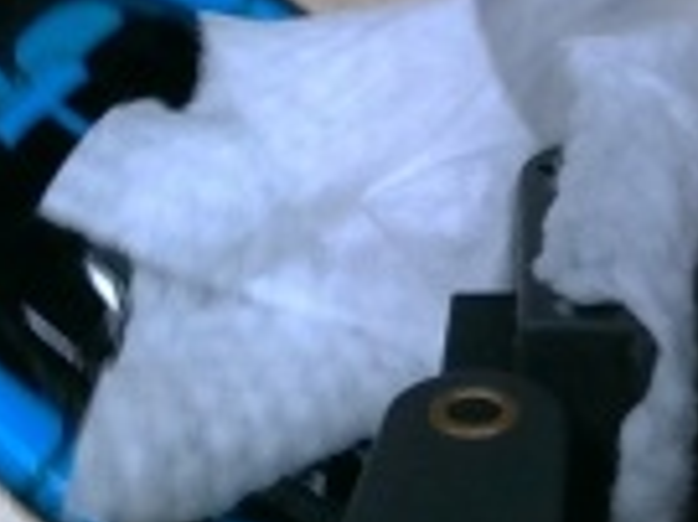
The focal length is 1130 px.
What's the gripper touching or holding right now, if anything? Looks like white, cloth-like material
The spot at pixel (x=286, y=23) or the spot at pixel (x=411, y=219): which one is farther away from the camera? The spot at pixel (x=286, y=23)
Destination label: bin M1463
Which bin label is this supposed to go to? M1463
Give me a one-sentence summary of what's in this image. A blurry close-up of crumpled white, cloth-like material lying over blue and black parts, with dark gripper parts at the lower right.
For my depth test, please say which of the spot at pixel (x=276, y=28) and the spot at pixel (x=317, y=126) is the farther object. The spot at pixel (x=276, y=28)
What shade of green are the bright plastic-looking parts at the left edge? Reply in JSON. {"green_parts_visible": false, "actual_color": "bright blue"}
